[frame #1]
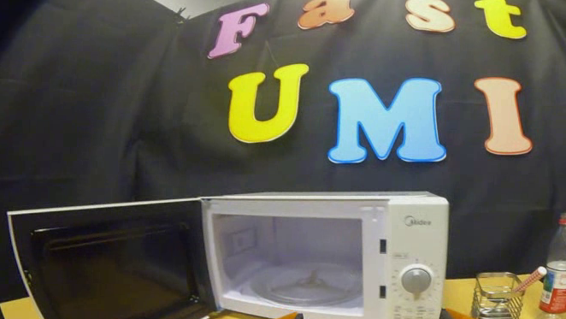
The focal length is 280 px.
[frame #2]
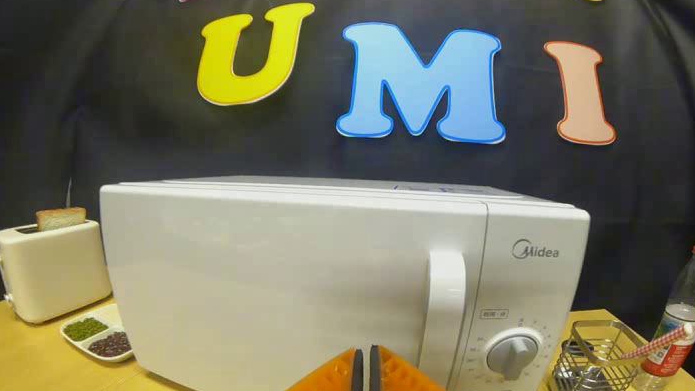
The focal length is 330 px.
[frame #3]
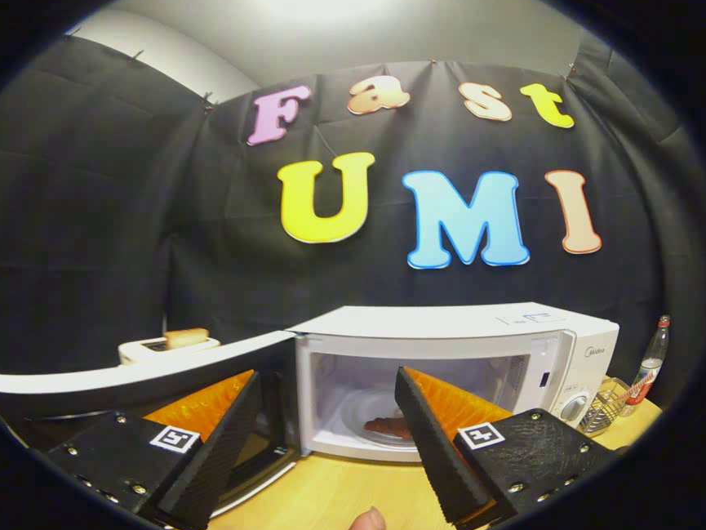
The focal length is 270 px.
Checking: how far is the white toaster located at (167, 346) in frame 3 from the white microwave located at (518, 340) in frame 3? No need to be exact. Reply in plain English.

From the white toaster located at (167, 346) in frame 3 to the white microwave located at (518, 340) in frame 3 it is 21 inches.

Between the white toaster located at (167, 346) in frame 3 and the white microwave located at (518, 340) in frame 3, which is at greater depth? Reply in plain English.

Checking the white toaster located at (167, 346) in frame 3 against the white microwave located at (518, 340) in frame 3, the farther from the camera turns out to be the white toaster.

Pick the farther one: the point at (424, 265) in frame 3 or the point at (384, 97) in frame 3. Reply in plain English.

Between the point at (384, 97) in frame 3 and the point at (424, 265) in frame 3, the one that lies farther from the camera is the point at (384, 97) in frame 3.

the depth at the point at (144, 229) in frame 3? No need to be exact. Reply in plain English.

The estimated depth of the point at (144, 229) in frame 3 from the camera is 29 inches.

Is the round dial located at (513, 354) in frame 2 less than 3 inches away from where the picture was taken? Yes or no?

No.

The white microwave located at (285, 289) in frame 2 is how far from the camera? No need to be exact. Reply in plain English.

Looking through the camera, the white microwave located at (285, 289) in frame 2 is about 8 inches away.

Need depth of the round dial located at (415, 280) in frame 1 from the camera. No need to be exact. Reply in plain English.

Along the camera's viewing axis, the round dial located at (415, 280) in frame 1 is 11 inches out.

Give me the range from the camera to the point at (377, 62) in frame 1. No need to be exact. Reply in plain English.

Looking through the camera, the point at (377, 62) in frame 1 is about 33 inches away.

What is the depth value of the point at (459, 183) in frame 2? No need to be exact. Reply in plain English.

Looking through the camera, the point at (459, 183) in frame 2 is about 24 inches away.

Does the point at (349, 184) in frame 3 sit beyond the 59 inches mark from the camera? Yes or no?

No.

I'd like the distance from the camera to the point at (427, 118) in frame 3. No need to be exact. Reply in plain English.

The point at (427, 118) in frame 3 is at a depth of 29 inches.

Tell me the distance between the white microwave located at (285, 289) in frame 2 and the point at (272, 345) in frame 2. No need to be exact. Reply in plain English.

Measured in 3D, the distance from the white microwave located at (285, 289) in frame 2 to the point at (272, 345) in frame 2 is 2 inches.

